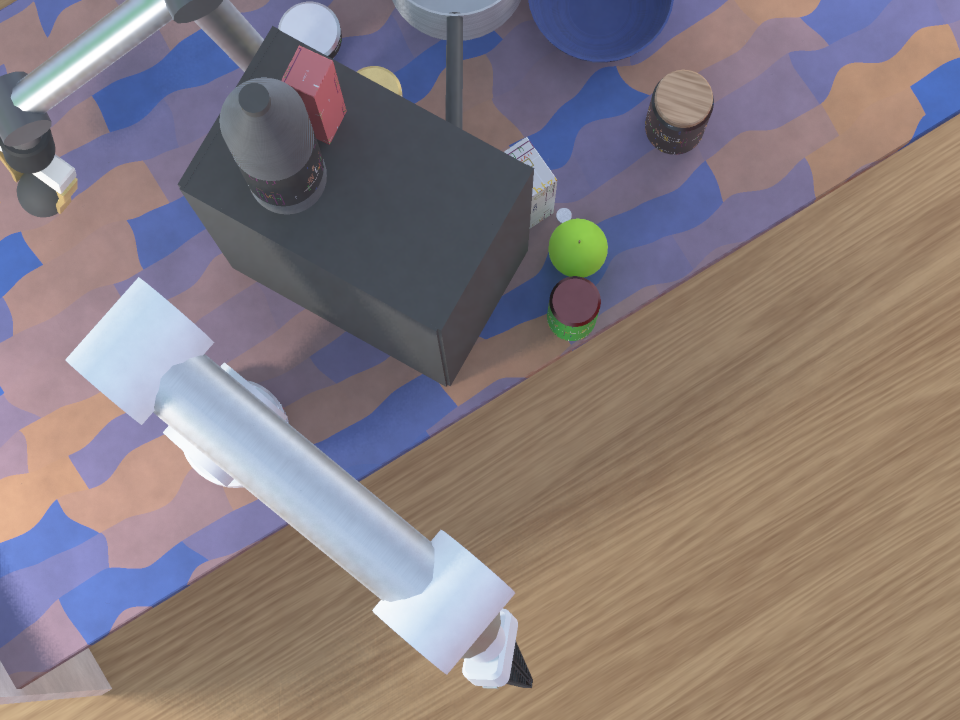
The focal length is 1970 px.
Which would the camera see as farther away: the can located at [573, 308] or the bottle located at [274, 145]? can
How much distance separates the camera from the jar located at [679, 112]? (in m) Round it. 2.5
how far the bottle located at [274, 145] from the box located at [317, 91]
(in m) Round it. 0.1
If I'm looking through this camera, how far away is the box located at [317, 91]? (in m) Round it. 2.0
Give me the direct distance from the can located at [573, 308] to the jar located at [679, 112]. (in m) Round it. 0.3
